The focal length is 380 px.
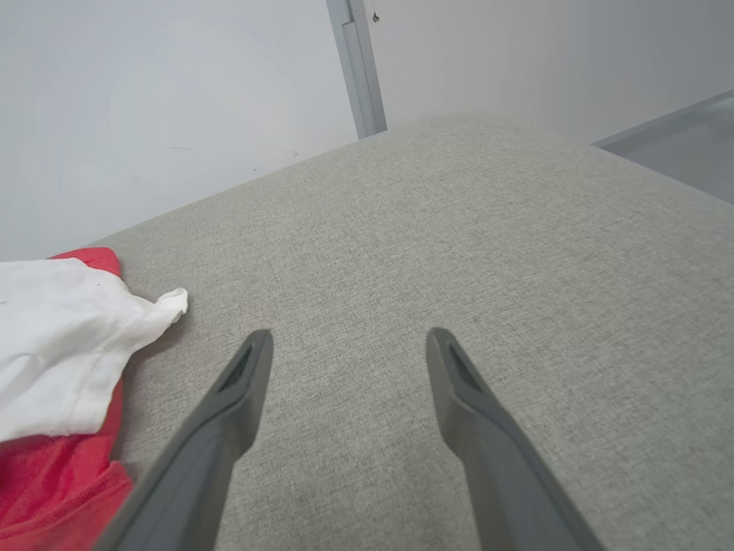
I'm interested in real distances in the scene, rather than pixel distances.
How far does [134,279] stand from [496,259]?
0.25 meters

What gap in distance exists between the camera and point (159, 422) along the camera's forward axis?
0.575ft

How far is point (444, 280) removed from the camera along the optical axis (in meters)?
0.21

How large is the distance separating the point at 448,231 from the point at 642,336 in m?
0.11

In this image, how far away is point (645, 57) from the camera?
2.529 ft

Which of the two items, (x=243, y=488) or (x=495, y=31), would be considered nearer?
(x=243, y=488)

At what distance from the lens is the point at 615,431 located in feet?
0.47

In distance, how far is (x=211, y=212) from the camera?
33.3 centimetres

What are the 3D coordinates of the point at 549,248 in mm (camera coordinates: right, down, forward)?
(102, -15, 219)

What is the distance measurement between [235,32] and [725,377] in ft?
1.76

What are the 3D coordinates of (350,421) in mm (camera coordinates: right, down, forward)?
(-7, 64, 165)

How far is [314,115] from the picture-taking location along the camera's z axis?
532 millimetres

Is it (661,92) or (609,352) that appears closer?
(609,352)

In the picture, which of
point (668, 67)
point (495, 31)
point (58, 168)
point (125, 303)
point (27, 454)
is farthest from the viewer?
point (668, 67)

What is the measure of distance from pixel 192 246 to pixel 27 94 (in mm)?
327

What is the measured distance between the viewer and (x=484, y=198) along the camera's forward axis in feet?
0.88

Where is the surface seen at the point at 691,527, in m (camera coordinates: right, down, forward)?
(0.101, 0.078, 0.118)

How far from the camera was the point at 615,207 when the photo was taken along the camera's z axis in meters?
0.24

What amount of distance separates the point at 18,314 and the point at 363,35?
55.4 centimetres

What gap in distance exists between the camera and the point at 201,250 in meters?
0.28

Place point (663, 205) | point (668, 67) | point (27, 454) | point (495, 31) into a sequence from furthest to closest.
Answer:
point (668, 67) → point (495, 31) → point (663, 205) → point (27, 454)

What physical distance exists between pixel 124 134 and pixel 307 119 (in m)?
0.24
